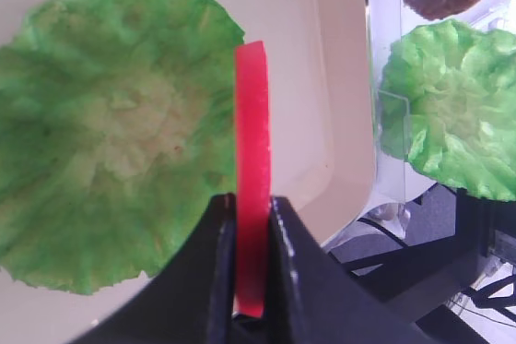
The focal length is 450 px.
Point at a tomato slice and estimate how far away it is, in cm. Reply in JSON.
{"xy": [252, 133], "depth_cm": 10.4}
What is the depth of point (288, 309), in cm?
7.0
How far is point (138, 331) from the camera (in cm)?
6.2
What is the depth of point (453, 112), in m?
0.27
